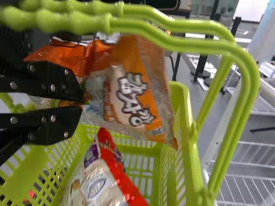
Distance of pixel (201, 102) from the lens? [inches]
It's roughly 79.9 in from the lens.
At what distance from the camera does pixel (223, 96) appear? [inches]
Close to 85.8 in.
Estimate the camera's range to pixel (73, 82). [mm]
It's roughly 149 mm from the lens.
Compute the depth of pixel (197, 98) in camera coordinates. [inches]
Maybe 82.2 in.
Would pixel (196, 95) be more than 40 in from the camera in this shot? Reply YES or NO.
YES.
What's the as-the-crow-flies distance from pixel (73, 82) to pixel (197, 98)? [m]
Roughly 2.088 m in a straight line.
